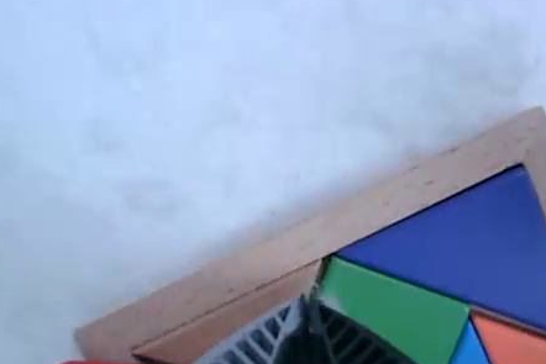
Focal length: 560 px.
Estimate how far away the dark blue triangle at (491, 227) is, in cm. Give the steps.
Actual size ≈ 3.3 cm
Endpoints: (464, 300), (514, 167)
Apparent size = sqrt((514 - 464)^2 + (300 - 167)^2) = 142 px
Depth = focal length * actual size / apparent size = 560 * 3.3 / 142 = 13.0 cm
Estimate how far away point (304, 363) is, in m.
0.120
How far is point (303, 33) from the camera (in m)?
0.129
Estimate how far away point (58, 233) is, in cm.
13.1
